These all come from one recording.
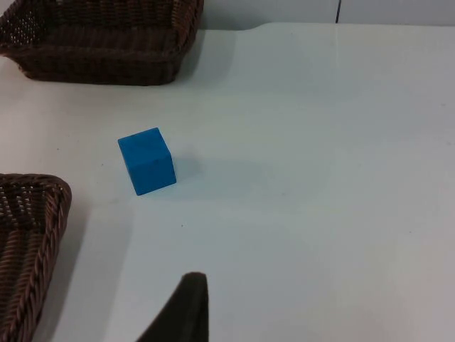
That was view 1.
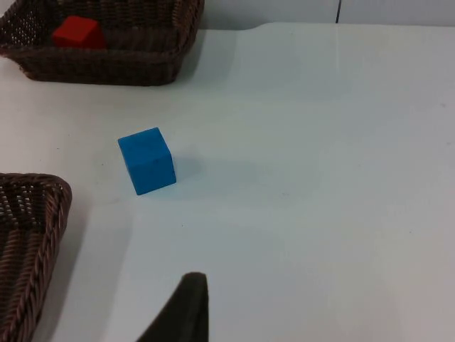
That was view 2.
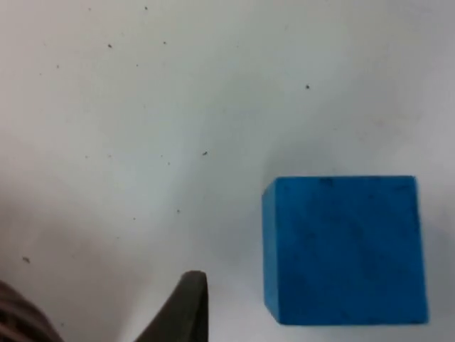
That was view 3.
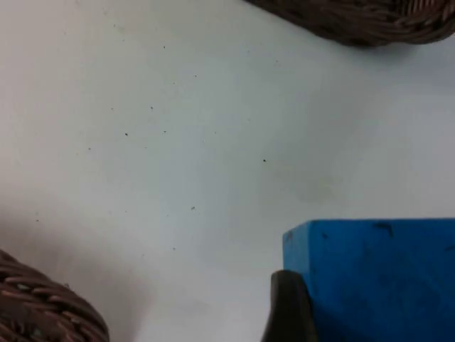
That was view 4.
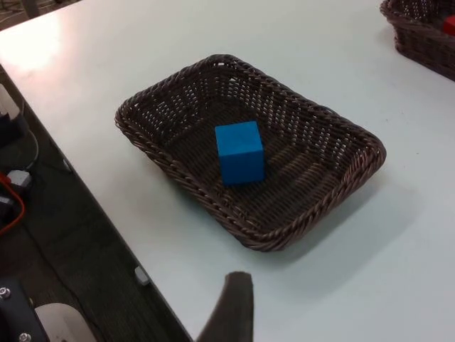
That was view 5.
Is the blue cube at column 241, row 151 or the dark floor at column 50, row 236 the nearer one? the blue cube
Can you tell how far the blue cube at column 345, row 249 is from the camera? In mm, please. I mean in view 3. 146 mm
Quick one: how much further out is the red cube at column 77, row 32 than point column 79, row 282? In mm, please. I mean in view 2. 177 mm
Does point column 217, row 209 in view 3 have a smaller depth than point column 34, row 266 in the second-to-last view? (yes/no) yes
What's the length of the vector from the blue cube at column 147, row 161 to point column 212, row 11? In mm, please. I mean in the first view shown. 382 mm
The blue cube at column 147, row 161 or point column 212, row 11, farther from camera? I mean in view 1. point column 212, row 11
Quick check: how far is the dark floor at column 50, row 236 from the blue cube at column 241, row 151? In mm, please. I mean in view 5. 1154 mm
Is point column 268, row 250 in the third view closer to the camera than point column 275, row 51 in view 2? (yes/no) yes
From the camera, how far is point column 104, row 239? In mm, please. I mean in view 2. 466 mm
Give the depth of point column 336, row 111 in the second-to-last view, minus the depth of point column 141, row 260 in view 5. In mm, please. -151 mm
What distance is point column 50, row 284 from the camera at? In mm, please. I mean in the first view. 434 mm
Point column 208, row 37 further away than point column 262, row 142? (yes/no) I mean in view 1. yes
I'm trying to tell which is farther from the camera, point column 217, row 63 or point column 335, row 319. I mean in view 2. point column 217, row 63
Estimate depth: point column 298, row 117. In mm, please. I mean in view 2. 581 mm
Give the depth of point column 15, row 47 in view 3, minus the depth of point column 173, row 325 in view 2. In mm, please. 120 mm
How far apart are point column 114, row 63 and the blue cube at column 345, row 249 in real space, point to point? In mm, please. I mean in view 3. 136 mm
